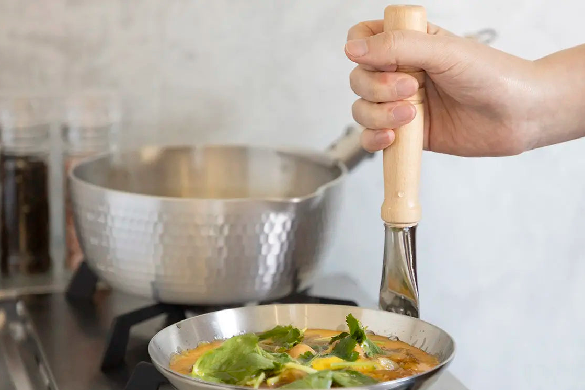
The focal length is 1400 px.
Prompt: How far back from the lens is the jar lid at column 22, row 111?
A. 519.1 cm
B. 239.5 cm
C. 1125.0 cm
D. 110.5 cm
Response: D. 110.5 cm

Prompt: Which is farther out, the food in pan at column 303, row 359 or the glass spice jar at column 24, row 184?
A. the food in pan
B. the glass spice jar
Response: B. the glass spice jar

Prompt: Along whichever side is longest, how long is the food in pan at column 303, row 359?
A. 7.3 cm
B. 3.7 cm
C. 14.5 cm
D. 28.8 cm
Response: C. 14.5 cm

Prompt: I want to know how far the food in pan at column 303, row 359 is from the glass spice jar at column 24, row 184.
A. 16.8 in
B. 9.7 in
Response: A. 16.8 in

